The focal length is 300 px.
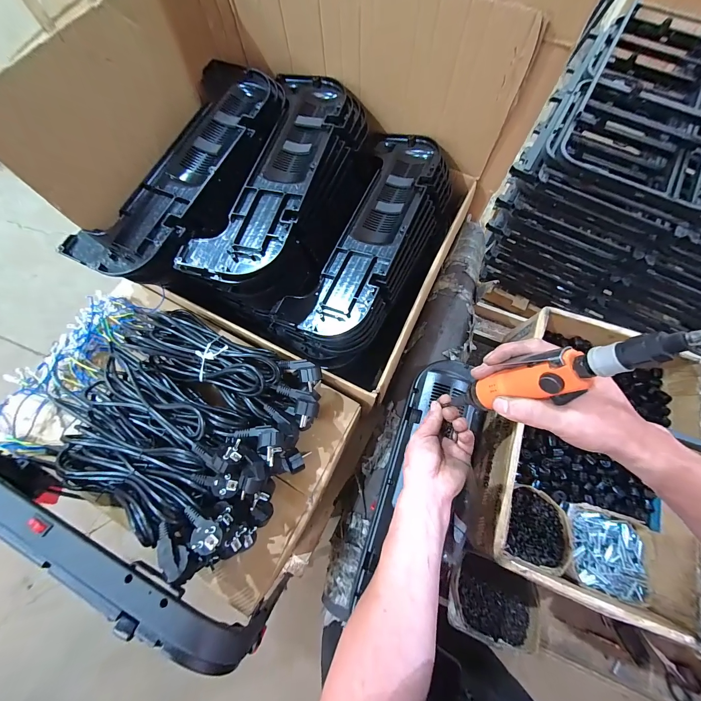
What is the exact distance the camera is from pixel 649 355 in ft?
0.693

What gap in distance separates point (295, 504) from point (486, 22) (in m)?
0.791

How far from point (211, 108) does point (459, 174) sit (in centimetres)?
52.7

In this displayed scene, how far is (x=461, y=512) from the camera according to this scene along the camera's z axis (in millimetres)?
623

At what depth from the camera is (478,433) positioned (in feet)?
2.410

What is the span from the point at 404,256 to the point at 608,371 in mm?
381

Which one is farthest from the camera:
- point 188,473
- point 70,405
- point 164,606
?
point 70,405

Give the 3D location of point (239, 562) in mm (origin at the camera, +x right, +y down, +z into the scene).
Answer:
(-165, 317, 442)

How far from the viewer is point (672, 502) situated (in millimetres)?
280

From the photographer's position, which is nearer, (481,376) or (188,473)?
(481,376)

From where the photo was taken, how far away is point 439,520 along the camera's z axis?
37.9 centimetres

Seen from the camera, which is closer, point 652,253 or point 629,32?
point 652,253

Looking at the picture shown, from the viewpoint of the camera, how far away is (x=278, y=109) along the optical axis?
58.2 centimetres

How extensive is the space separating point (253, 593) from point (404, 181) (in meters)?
0.755

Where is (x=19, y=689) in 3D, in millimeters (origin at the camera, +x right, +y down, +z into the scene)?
(-1277, 1308, 1140)

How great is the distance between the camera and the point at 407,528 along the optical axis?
1.239 ft

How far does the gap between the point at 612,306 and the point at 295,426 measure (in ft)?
5.442

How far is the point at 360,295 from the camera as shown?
50.8cm

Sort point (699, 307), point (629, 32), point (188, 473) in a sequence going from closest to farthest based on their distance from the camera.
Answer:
point (188, 473), point (699, 307), point (629, 32)

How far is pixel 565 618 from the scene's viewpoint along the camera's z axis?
648mm

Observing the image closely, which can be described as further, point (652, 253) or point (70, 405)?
point (652, 253)

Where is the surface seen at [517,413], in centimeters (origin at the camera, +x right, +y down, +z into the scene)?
(17.1, 6.5, 30.3)

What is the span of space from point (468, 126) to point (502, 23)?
5.69 inches
